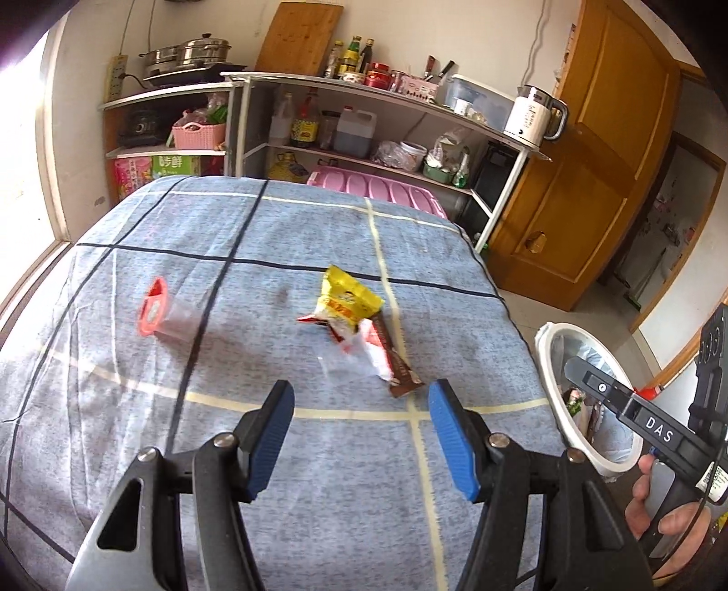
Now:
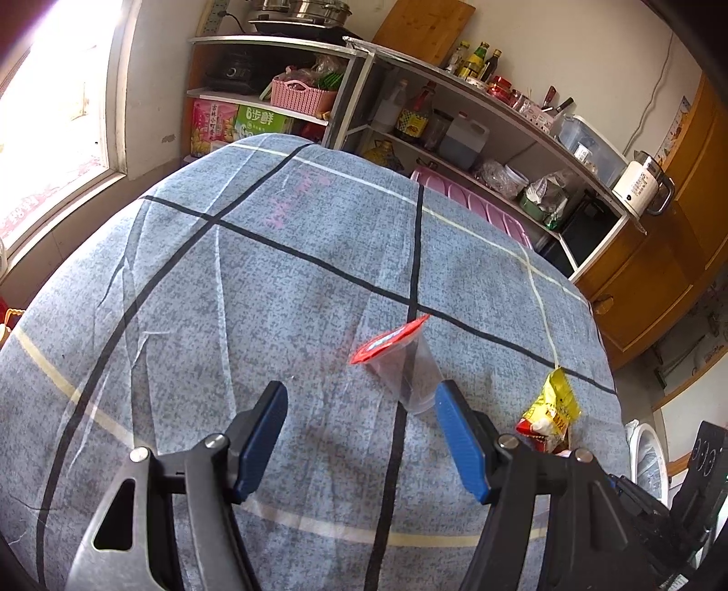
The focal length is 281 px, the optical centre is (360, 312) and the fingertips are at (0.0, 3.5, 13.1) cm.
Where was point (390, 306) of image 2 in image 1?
[211, 264]
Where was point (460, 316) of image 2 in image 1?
[269, 259]
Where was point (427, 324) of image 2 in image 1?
[236, 269]
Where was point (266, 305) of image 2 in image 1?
[136, 281]
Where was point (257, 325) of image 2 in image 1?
[130, 291]
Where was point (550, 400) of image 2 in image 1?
[325, 291]
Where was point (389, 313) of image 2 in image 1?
[209, 268]
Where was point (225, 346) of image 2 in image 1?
[113, 303]
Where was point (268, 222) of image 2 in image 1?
[145, 238]
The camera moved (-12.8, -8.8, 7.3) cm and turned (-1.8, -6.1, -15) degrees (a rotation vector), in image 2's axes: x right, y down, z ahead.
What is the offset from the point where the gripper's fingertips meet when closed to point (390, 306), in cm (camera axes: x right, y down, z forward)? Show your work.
In image 1: (211, 264)
Lens distortion: too large to triangulate
Depth by eye: about 19.4 cm
Right of the camera = (x - centre x) * depth / focal length = (390 - 360) * 19.4 / 281 = 2.1 cm
Down from the camera = (y - centre y) * depth / focal length = (306 - 312) * 19.4 / 281 = -0.4 cm
Offset = (right, down, depth) - fingertips = (2.1, -0.4, 19.4) - (0.0, 3.5, 13.1) = (2.1, -3.9, 6.3) cm
Between the fingers? no
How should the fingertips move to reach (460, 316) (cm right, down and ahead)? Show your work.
In image 1: (269, 259)
Lens distortion: too large to triangulate
Depth by eye: about 21.5 cm
Right of the camera: about 8.1 cm
Down from the camera: about 0.3 cm
Offset = (right, down, depth) - fingertips = (8.1, 0.3, 21.5) - (0.0, 3.5, 13.1) = (8.1, -3.2, 8.4) cm
Between the fingers? no
